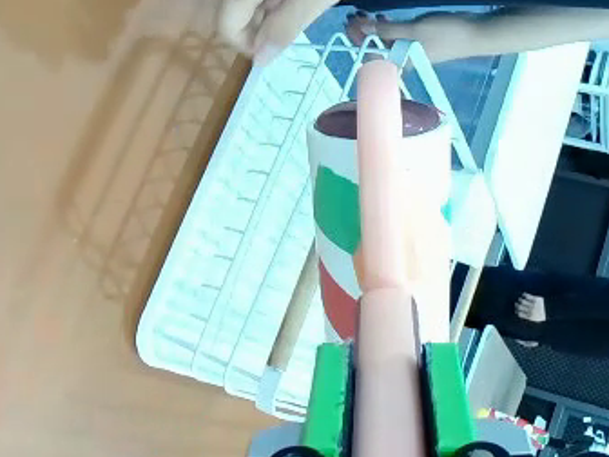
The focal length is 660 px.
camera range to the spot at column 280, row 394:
44.5 centimeters.
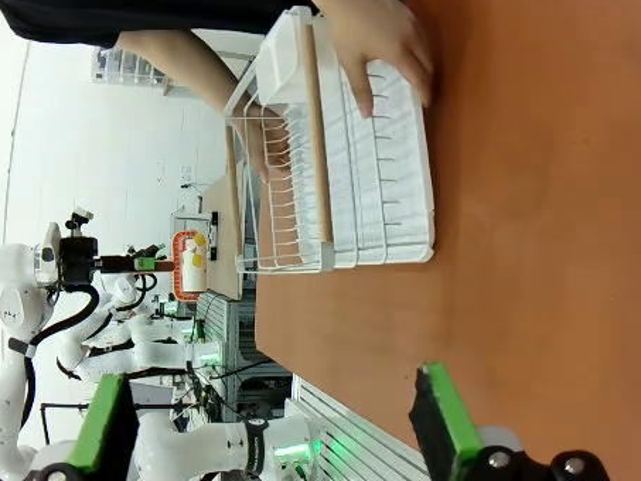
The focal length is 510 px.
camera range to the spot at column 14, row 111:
323.1 centimeters.
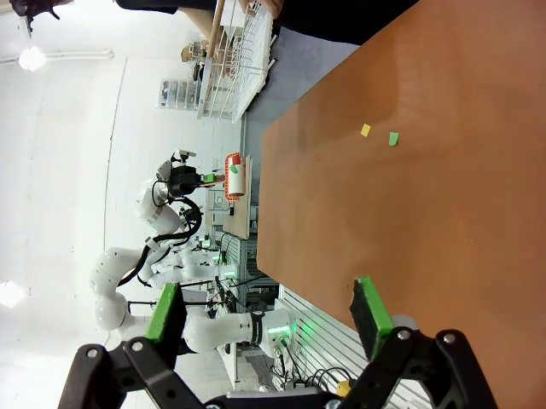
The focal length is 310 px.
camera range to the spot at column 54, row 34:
274.3 centimeters.
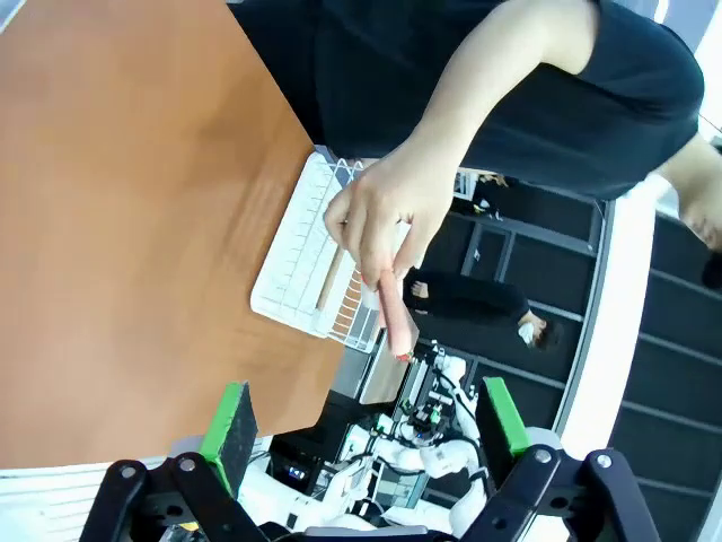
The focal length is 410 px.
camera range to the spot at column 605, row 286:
451.8 centimeters.
